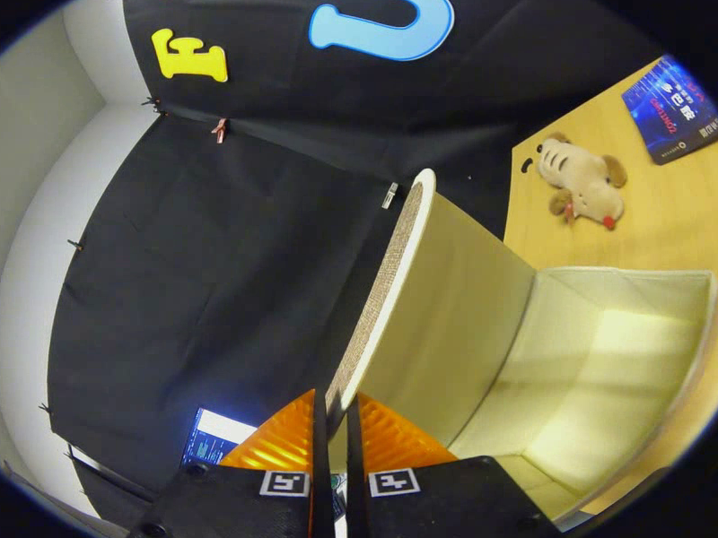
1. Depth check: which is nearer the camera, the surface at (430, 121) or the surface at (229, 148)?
The surface at (430, 121).
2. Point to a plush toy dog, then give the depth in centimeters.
(582, 189), 34.2 cm
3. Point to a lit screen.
(214, 436)
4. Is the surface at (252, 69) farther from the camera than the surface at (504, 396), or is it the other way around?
The surface at (252, 69).
